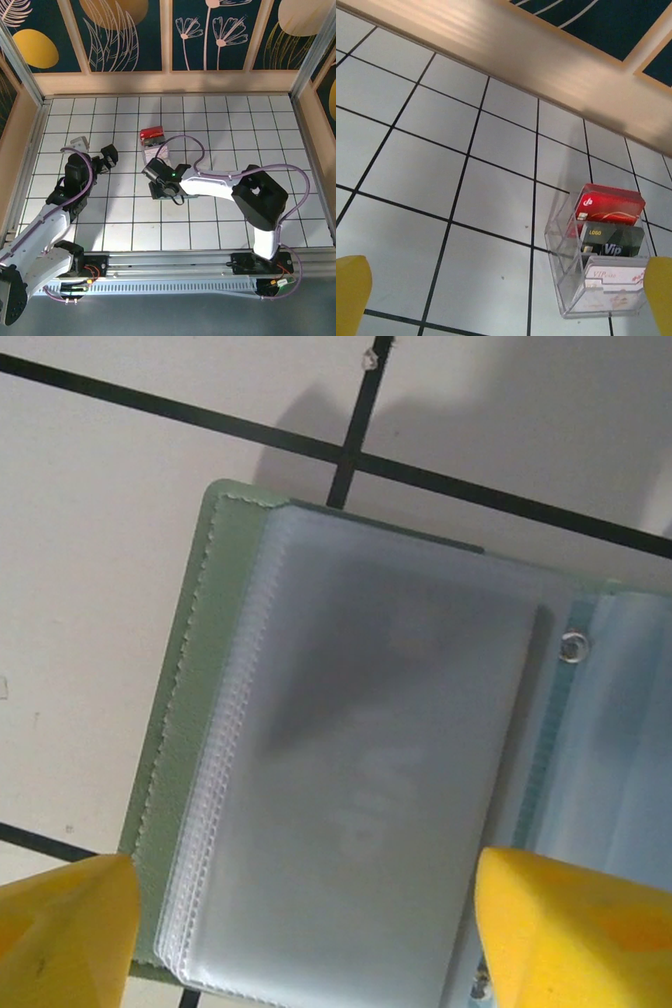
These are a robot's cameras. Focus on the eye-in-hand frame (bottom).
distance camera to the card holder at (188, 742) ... 4.4 inches.
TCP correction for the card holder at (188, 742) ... Left: 0.9 inches, then up: 0.4 inches.
